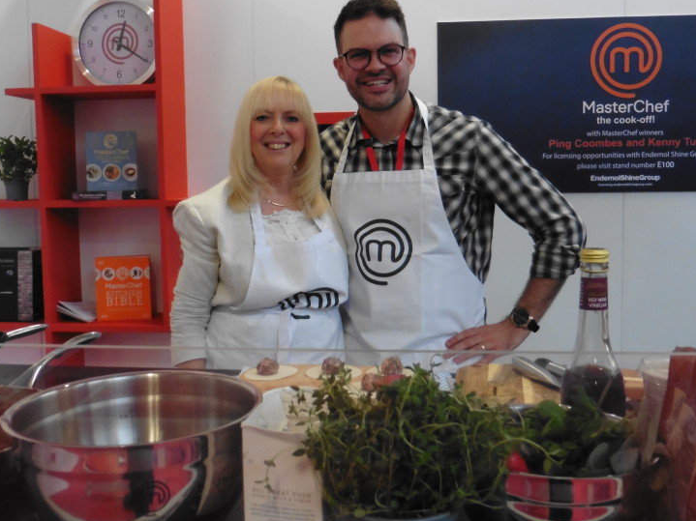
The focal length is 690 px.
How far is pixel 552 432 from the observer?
63cm

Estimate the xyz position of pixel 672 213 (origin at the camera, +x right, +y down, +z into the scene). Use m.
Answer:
(1.26, -0.19, 2.69)

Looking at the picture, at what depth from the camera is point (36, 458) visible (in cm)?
62

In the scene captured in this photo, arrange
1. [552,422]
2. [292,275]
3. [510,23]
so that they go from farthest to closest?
[510,23] → [292,275] → [552,422]

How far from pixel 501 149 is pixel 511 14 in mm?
1086

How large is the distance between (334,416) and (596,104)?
93.3 inches

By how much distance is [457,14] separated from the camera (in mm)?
2673

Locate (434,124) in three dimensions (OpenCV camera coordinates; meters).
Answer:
(0.24, -0.38, 1.88)

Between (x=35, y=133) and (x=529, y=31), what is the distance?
82.8 inches

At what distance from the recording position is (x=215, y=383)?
769 mm

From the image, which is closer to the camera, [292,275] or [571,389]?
[571,389]

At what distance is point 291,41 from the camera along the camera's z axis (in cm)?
275

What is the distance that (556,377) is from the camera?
71 centimetres

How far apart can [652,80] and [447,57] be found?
2.57 feet

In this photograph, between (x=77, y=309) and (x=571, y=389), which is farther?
(x=77, y=309)

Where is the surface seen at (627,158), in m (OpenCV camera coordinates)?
(1.09, -0.40, 2.66)

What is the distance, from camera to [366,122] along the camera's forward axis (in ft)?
6.14

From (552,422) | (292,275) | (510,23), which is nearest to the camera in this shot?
(552,422)

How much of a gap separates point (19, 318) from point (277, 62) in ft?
4.84

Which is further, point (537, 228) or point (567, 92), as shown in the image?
point (567, 92)

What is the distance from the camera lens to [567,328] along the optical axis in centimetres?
280

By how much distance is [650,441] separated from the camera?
2.15 feet

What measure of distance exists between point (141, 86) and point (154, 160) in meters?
0.38
